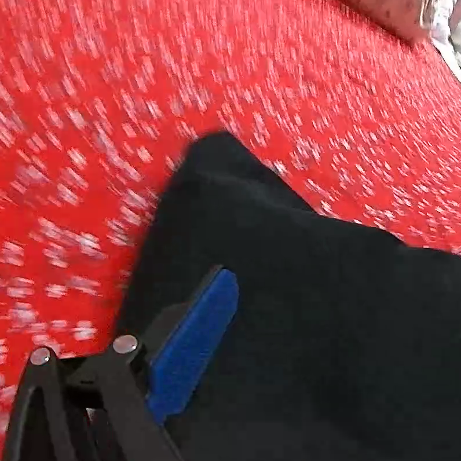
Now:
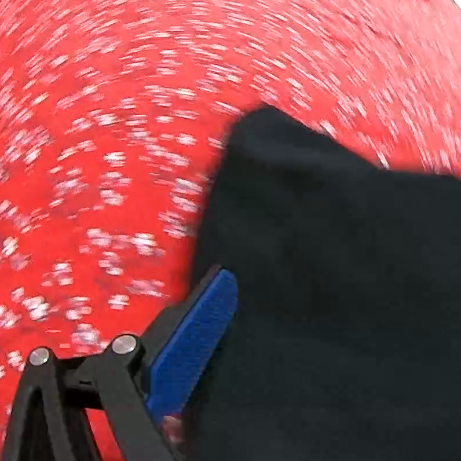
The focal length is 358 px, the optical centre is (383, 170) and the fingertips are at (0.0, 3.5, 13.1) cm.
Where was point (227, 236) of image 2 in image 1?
[170, 254]
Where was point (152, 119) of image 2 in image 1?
[118, 128]
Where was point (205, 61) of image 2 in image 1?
[180, 80]
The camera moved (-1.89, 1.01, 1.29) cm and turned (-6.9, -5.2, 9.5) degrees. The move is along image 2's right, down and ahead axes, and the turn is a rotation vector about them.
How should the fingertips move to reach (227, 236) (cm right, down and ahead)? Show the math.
In image 1: (170, 254)
Lens distortion: too large to triangulate
Depth ≈ 16.1 cm
Right of the camera ≈ -7.7 cm
Down from the camera ≈ 3.2 cm
Offset = (right, down, depth) − fingertips = (-7.7, 3.2, 16.1) − (0.0, 3.5, 13.1) = (-7.7, -0.3, 3.0) cm
If I closed now, would that point be between the fingertips? no
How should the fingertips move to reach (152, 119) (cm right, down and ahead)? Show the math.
In image 1: (118, 128)
Lens distortion: too large to triangulate
Depth ≈ 20.9 cm
Right of the camera ≈ -16.1 cm
Down from the camera ≈ -3.5 cm
Offset = (right, down, depth) − fingertips = (-16.1, -3.5, 20.9) − (0.0, 3.5, 13.1) = (-16.1, -7.0, 7.8) cm
If I closed now, would that point be between the fingertips? no
